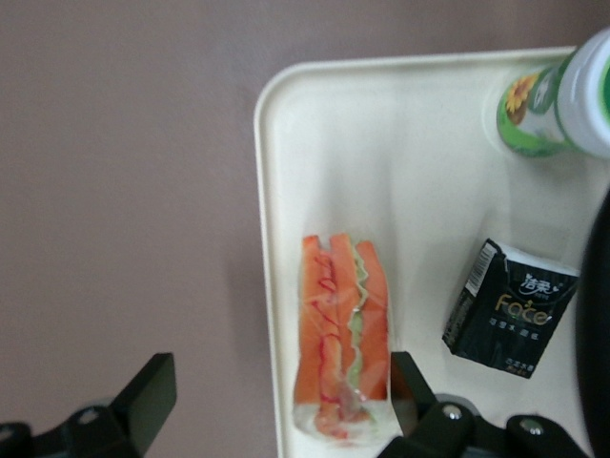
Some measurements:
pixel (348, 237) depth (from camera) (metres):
0.234
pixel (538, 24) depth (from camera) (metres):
0.212
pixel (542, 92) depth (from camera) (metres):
0.174
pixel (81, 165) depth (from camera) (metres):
0.242
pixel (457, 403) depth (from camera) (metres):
0.098
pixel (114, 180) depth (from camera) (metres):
0.242
